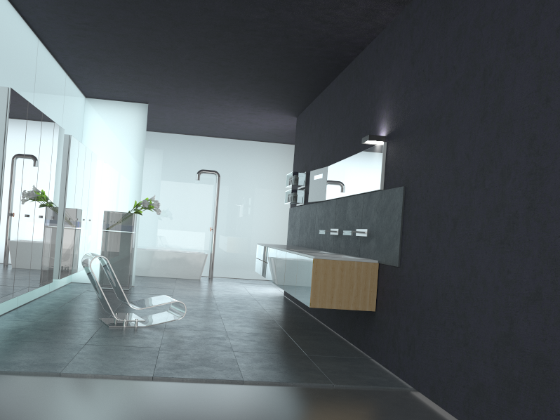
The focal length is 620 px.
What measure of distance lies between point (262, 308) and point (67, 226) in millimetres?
3463

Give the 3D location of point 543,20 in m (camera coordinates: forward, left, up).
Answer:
(3.95, -1.65, 1.19)

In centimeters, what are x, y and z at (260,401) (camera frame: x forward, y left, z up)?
(483, 15, -150)

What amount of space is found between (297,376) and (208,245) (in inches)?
444

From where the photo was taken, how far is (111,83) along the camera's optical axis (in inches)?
445

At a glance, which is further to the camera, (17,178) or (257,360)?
(17,178)

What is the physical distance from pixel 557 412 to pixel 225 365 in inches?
128

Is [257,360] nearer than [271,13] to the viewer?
Yes

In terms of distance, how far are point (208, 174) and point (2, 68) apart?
31.8 ft

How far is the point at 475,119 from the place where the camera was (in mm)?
4785

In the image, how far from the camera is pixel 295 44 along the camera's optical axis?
8.22 meters

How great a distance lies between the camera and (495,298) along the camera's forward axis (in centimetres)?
425

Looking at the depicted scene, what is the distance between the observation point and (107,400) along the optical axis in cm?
453

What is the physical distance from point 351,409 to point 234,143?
12.7 m

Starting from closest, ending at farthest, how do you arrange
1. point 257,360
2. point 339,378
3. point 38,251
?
point 339,378, point 257,360, point 38,251

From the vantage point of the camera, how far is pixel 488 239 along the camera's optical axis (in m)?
4.41

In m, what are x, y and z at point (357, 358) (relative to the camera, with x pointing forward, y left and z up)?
(6.80, -0.85, -1.63)

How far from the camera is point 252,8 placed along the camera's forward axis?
23.0 ft

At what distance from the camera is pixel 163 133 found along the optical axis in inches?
656

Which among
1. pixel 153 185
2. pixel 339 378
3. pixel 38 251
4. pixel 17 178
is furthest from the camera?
pixel 153 185

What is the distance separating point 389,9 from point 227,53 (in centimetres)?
285

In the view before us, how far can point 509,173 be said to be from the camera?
4.20 m

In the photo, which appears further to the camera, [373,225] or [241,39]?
[241,39]
